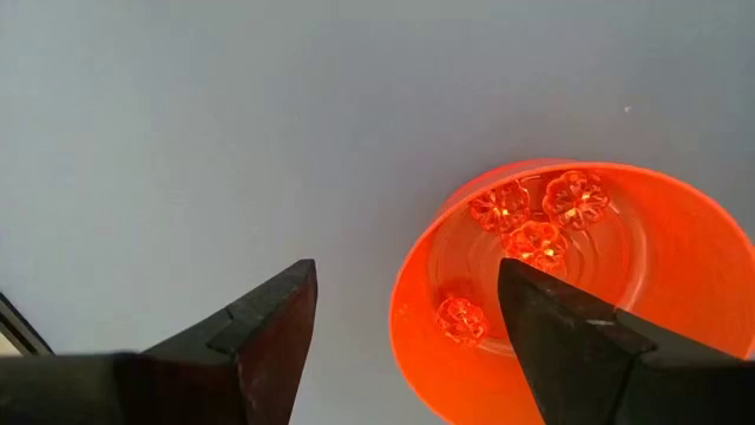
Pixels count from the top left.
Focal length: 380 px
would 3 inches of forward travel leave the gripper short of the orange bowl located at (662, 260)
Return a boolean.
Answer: False
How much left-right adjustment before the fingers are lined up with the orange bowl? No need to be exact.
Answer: 4 inches right
